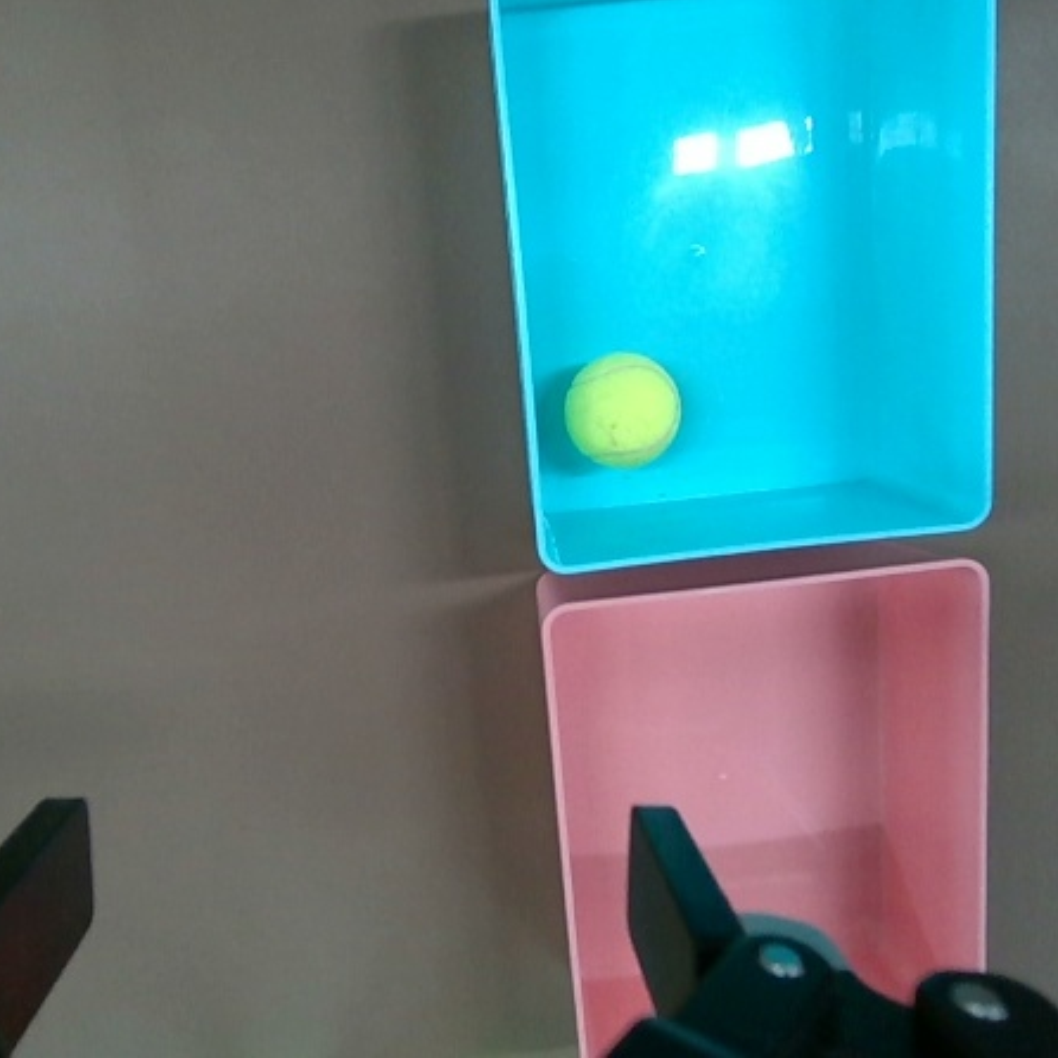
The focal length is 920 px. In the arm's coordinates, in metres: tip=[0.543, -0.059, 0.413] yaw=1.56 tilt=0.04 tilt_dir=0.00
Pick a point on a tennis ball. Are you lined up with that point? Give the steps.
Tennis ball: at (620, 409)
Spot straight below the gripper: (403, 489)
Error right in the image ≈ 0.121 m
Error up in the image ≈ 0.049 m
Image right, in the arm's axes = (cos(yaw), sin(yaw)) = (cos(1.56), sin(1.56)) = (0.011, 1.000)
Image up, in the arm's axes = (-sin(yaw), cos(yaw)) = (-1.000, 0.011)
Move = error right × image right + error up × image up = 0.121 × (0.011, 1.000) + 0.049 × (-1.000, 0.011) = (-0.048, 0.122) m
Target = tip + move = (0.543, -0.059) + (-0.048, 0.122) = (0.495, 0.063) m
Length of the move = √((-0.048)² + 0.122²) = 0.131 m
Lined up (within 0.02 m)? 0.131 ≥ 0.02, so no
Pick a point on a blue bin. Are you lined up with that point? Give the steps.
Blue bin: at (755, 518)
Spot straight below the gripper: (403, 489)
Error right in the image ≈ 0.196 m
Error up in the image ≈ -0.011 m
Image right, in the arm's axes = (cos(yaw), sin(yaw)) = (cos(1.56), sin(1.56)) = (0.011, 1.000)
Image up, in the arm's axes = (-sin(yaw), cos(yaw)) = (-1.000, 0.011)
Move = error right × image right + error up × image up = 0.196 × (0.011, 1.000) + (-0.011) × (-1.000, 0.011) = (0.013, 0.196) m
Target = tip + move = (0.543, -0.059) + (0.013, 0.196) = (0.556, 0.137) m
Length of the move = √(0.013² + 0.196²) = 0.196 m
Lined up (within 0.02 m)? 0.196 ≥ 0.02, so no
